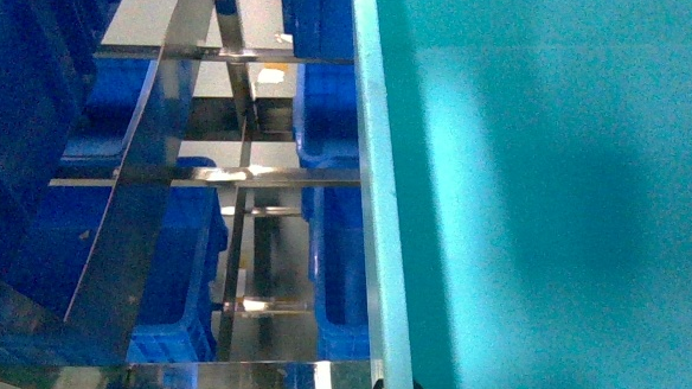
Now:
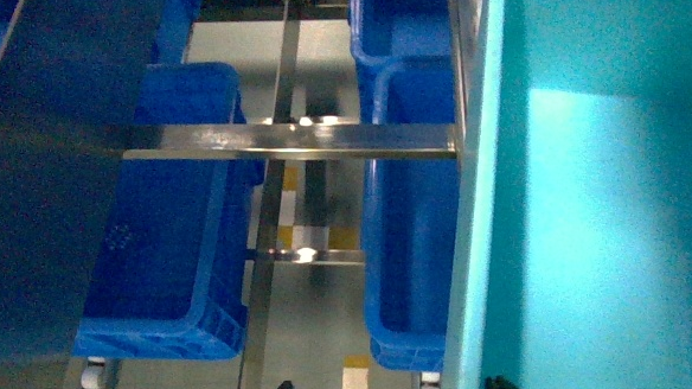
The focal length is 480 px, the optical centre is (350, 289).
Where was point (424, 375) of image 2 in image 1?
hidden
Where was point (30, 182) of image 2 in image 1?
[144, 179]
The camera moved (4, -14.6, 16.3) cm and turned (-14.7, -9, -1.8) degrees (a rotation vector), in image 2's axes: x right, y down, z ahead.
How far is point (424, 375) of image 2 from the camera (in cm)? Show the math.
Same point in image 1: hidden, so can't triangulate
Estimated depth: about 60.2 cm
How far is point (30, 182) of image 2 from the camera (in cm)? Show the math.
Same point in image 1: (144, 179)
Lens distortion: small
With the camera's turn undone = (144, 179) rotated by (14.7, 9, 1.8) degrees = (219, 43)
Disparity in x = 219 - 30 = 189 px
Pixels from centre = 219 - 350 = -131 px
Depth = (focal length * move right - pixels from centre * move ahead) / disparity = (480 * 4 - (-131) * 16.3) / 189 = (1920 - (-2135.3)) / 189 = 4055.3 / 189 = 21.5 cm
